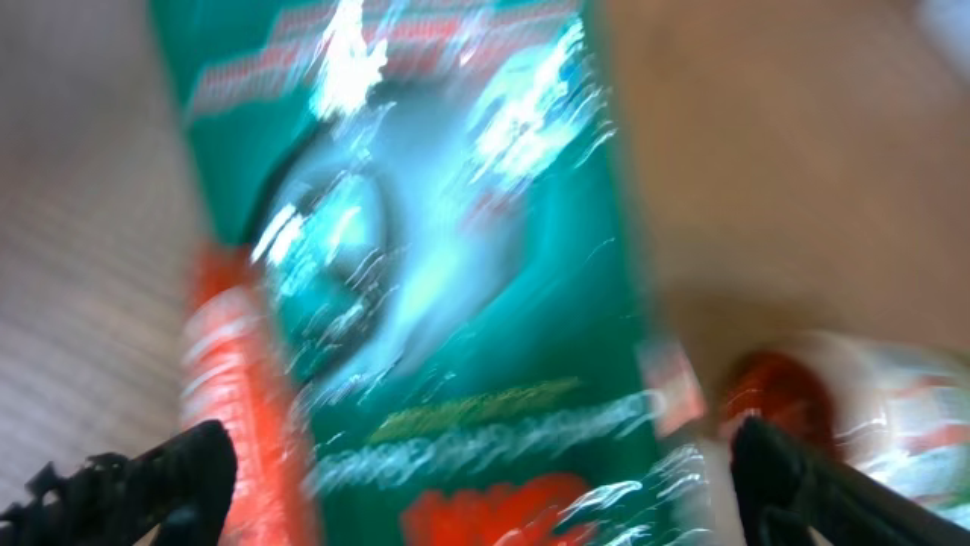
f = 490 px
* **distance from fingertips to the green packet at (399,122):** 4.0 inches
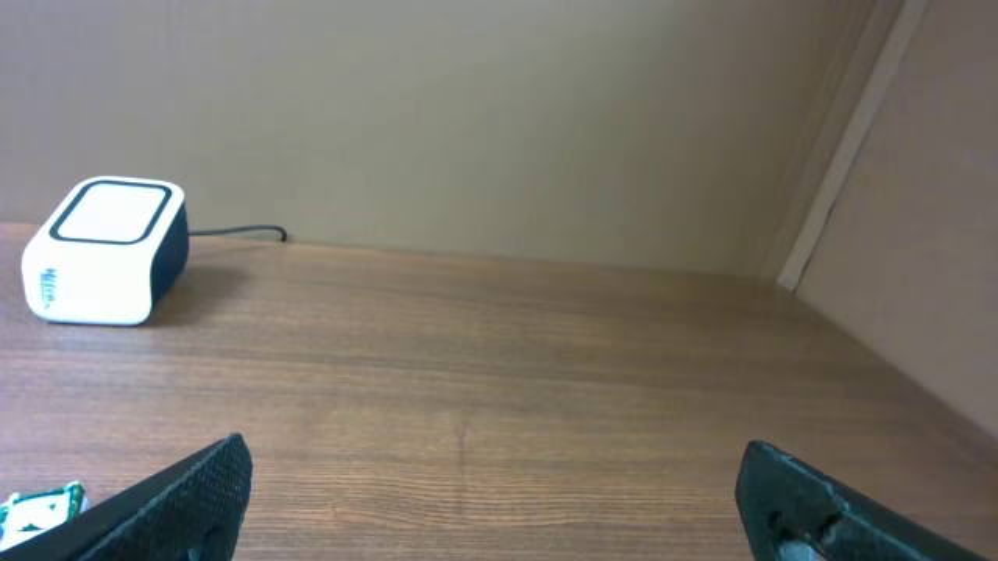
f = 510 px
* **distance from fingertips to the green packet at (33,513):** 10.6 inches
